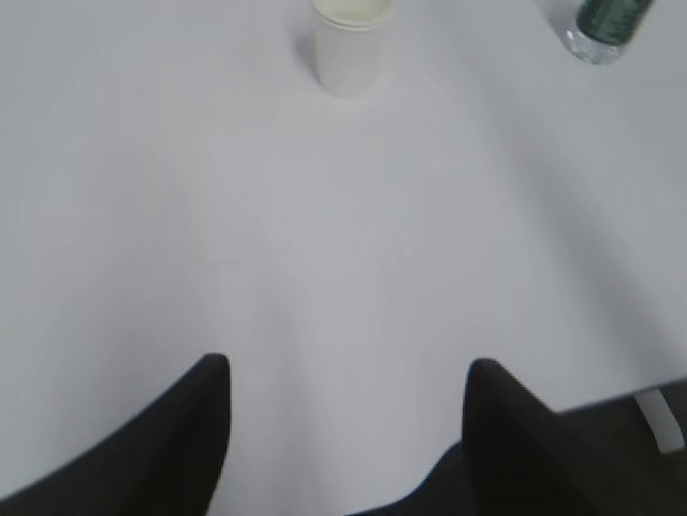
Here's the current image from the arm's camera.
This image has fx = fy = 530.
Relative to the camera, is pixel (479, 192) nearer than pixel (435, 416)? (Y/N) N
Is pixel (383, 406) nearer to the point the photo was taken from than pixel (648, 287)? (Y/N) Y
I need to know: is pixel (325, 255) over 30 centimetres from the camera? (Y/N) Y
distance camera pixel (291, 328)
[cm] Number only. 36.6
camera to pixel (67, 173) distance pls
[cm] Number only. 42.3
